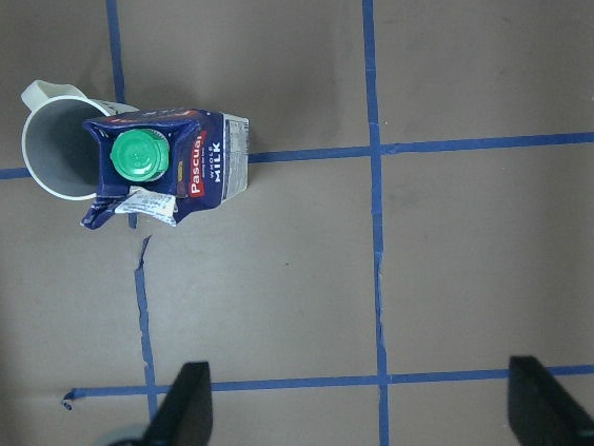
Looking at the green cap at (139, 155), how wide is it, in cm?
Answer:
3.4
